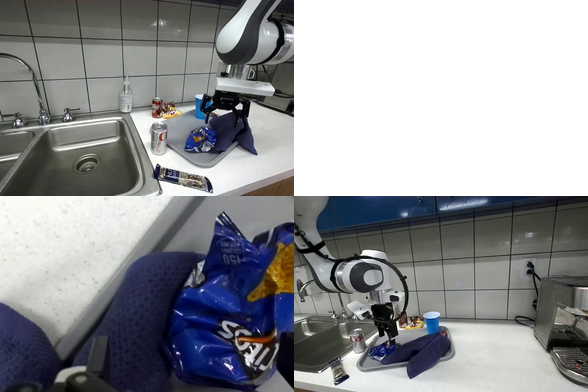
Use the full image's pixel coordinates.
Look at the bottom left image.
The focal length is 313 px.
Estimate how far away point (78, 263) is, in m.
0.246
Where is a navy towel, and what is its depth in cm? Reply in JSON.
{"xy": [137, 318], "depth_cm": 20.6}
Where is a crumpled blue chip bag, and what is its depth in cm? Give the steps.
Pixel: (236, 310)
Endpoints: (205, 384), (272, 230)
Size in pixels = sqrt((272 - 205)^2 + (384 - 230)^2) = 168 px
True size ≈ 11.1 cm
Distance = focal length * true size / size in pixels = 313 * 11.1 / 168 = 20.7 cm
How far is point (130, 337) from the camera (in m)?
0.203
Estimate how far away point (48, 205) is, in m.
0.231
